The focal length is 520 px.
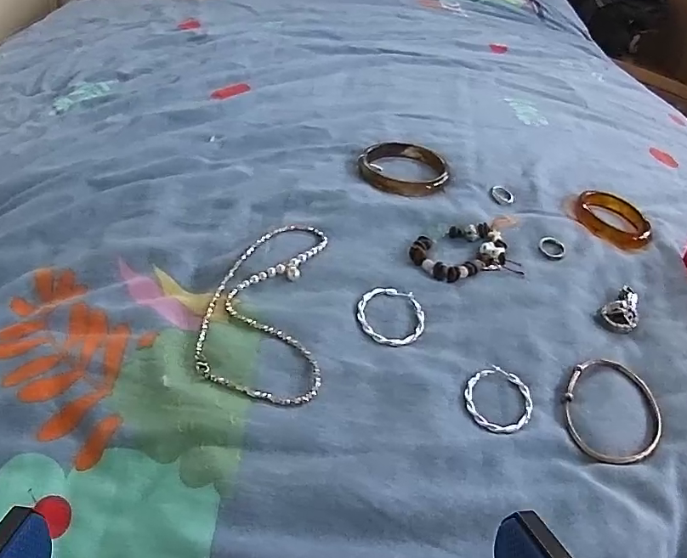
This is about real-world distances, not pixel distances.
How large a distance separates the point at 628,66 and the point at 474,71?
46.87 inches

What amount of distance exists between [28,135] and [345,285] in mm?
388

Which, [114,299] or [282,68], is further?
[282,68]

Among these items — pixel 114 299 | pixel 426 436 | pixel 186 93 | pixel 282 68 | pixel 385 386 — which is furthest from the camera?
pixel 282 68

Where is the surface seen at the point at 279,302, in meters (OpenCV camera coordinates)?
(-0.037, 0.014, 0.304)

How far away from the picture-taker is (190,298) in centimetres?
30.0

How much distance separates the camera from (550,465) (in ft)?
0.793

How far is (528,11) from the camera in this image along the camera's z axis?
124.4cm

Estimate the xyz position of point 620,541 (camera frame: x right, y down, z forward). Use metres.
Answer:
(0.143, 0.121, 0.209)

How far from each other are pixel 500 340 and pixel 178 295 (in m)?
0.193

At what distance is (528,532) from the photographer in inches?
3.77

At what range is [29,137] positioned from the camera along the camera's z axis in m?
0.455

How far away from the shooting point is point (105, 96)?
1.753 feet

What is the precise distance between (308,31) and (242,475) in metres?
0.745

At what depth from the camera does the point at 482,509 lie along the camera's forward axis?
21.9cm

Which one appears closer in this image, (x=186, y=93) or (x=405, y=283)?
(x=405, y=283)

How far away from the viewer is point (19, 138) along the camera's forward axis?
454 millimetres
